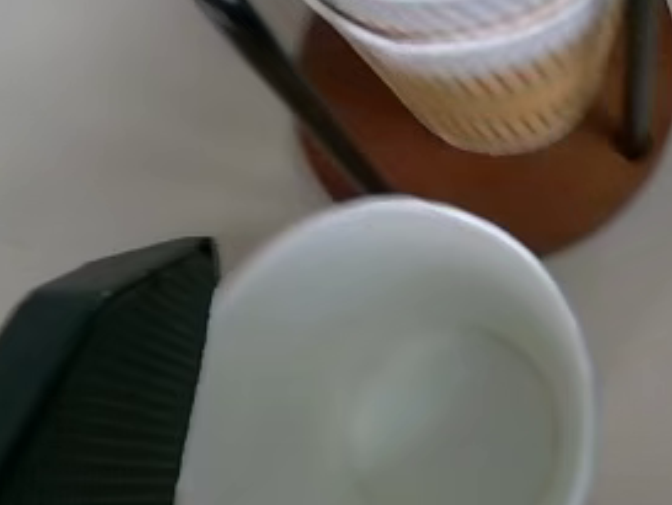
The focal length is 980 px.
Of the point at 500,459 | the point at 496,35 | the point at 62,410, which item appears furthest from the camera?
the point at 500,459

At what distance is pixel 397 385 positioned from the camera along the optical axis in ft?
0.83

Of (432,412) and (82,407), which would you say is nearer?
(82,407)

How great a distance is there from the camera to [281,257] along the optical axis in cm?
18.5

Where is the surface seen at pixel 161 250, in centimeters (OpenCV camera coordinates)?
(-1.7, 0.0, 10.1)

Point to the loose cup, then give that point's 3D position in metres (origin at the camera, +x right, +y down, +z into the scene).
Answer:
(390, 452), at (0.014, 0.051, 0.251)

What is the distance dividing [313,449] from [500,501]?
0.05m

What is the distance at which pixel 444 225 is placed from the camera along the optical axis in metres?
0.19

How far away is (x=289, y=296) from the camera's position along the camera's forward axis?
0.639 feet

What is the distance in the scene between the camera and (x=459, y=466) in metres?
0.24

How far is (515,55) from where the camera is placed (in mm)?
179

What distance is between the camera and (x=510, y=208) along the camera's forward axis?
0.822 feet

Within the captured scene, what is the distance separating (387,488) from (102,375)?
0.599ft

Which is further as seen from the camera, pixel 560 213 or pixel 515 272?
pixel 560 213

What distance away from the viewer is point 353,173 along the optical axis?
207mm

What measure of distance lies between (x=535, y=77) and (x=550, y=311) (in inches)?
1.87

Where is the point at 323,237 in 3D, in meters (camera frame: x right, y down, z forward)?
(-0.002, -0.003, 0.186)
